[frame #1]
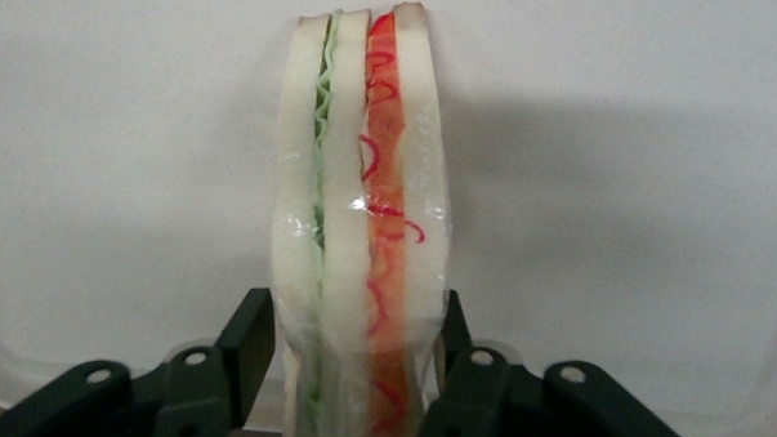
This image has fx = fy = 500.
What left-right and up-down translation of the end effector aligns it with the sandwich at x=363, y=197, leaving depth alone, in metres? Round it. 0.00 m to the right and 0.05 m up
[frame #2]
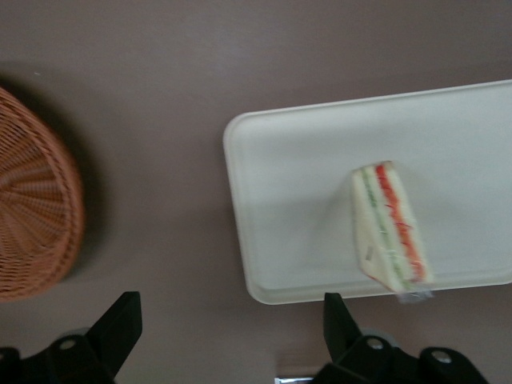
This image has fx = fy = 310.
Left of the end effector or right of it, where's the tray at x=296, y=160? Right
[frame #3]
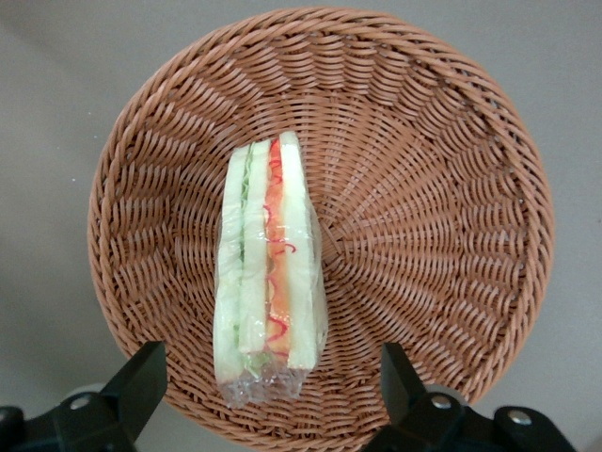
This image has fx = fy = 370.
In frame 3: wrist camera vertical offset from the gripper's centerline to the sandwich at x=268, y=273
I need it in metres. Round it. 0.03 m up
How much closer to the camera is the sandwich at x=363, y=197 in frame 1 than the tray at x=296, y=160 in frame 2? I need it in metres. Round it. 0.25 m
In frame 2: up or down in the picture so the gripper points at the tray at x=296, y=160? Up
